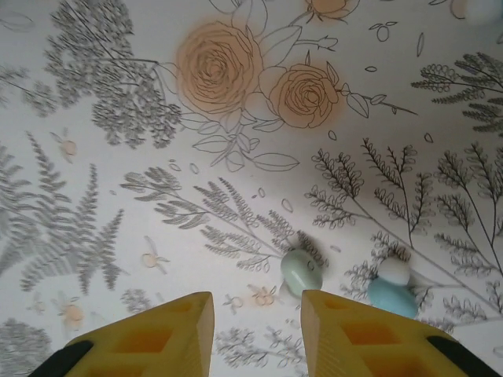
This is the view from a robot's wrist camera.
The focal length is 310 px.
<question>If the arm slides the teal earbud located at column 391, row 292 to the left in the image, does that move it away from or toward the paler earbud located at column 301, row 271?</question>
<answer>Toward</answer>
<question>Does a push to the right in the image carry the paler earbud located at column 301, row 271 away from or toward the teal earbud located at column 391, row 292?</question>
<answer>Toward</answer>
